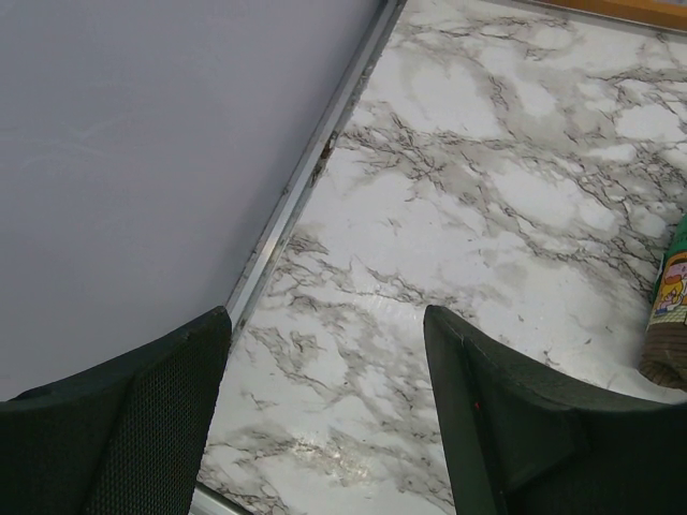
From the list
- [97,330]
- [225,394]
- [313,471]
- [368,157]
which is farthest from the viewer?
[368,157]

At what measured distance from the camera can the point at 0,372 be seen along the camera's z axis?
21.0cm

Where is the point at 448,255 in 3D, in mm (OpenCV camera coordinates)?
(90, -7, 377)

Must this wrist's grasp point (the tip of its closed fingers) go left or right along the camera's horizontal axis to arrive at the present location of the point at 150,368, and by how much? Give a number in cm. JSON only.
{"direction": "left", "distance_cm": 3.4}

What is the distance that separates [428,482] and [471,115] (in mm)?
332

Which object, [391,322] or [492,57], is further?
[492,57]

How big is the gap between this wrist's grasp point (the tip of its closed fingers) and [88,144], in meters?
0.15

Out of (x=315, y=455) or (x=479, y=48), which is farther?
(x=479, y=48)

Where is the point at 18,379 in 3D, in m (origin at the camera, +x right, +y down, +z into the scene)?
(-0.174, 0.062, 0.221)

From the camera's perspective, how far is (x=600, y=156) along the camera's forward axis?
381 mm

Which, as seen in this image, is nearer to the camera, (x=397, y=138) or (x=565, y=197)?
(x=565, y=197)

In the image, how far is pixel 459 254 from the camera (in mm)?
376

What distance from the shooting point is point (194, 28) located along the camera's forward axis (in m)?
0.23

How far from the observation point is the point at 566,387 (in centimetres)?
7.6

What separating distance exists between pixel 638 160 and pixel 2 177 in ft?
1.50

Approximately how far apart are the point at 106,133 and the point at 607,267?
1.244 feet

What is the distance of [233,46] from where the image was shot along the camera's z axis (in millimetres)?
271

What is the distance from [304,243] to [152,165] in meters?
0.17

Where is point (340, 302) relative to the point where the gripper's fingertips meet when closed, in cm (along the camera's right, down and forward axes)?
(0.1, 1.7, 23.1)

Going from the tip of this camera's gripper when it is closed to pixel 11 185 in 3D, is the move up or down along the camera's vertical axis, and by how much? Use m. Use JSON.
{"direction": "up", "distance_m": 0.052}

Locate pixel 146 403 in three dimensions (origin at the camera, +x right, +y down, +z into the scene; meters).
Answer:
(-0.041, 0.029, 0.085)

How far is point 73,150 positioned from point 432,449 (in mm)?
319

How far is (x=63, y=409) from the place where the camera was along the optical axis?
6.2 centimetres

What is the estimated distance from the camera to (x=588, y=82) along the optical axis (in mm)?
400

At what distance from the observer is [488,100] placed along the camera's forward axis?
40.9 centimetres

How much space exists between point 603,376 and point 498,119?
0.25 m

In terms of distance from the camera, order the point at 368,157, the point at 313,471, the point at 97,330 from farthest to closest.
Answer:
the point at 368,157, the point at 313,471, the point at 97,330
